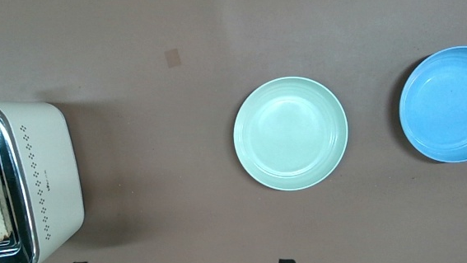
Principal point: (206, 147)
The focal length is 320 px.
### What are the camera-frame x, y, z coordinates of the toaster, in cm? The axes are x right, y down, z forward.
[-25.1, -1.1, 43.0]

